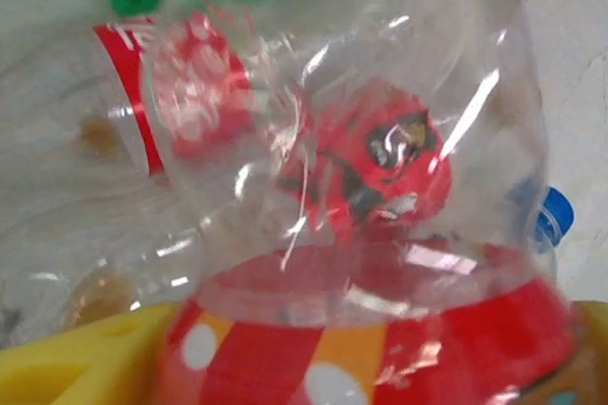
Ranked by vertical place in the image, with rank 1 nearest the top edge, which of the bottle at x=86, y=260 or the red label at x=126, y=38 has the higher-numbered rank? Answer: the bottle
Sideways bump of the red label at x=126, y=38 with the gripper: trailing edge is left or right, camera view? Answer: right
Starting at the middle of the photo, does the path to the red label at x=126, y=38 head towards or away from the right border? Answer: away from
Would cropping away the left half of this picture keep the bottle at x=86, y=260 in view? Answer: no
